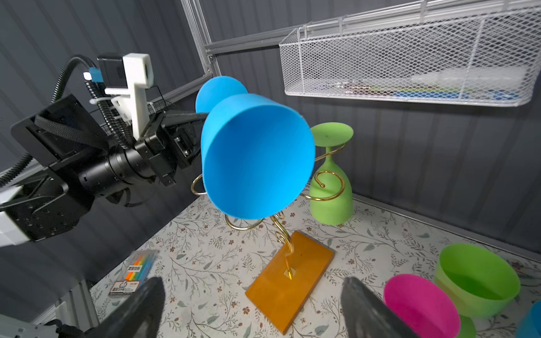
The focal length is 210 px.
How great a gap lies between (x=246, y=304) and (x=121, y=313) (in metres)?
0.52

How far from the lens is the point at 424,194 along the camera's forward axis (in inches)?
23.24

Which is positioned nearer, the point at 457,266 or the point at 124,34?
the point at 457,266

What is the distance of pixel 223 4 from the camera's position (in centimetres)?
64.9

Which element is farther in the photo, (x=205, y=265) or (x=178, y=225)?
(x=178, y=225)

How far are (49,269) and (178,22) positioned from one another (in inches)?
33.21

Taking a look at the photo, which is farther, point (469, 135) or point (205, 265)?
point (205, 265)

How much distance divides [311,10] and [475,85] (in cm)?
35.9

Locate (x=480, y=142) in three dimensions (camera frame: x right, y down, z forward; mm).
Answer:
(419, -49, 458)

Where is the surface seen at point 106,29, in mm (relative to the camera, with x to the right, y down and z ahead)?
(-466, -369, 557)

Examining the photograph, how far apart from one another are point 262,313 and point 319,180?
1.062 ft

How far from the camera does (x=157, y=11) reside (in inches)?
25.40

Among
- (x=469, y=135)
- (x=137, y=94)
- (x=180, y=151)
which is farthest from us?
(x=469, y=135)

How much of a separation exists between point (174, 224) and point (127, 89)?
650 millimetres

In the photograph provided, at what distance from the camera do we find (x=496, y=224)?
20.59 inches

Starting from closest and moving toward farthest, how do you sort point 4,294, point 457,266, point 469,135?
1. point 457,266
2. point 469,135
3. point 4,294

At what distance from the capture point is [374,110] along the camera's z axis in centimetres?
55.0

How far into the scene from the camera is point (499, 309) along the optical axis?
1.013 feet

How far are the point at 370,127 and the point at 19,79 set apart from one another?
87.6 cm

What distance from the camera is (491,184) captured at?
0.49 metres

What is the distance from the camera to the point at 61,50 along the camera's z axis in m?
0.50

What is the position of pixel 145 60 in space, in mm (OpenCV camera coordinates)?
(-137, -111, 219)

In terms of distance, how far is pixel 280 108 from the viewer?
0.478 feet
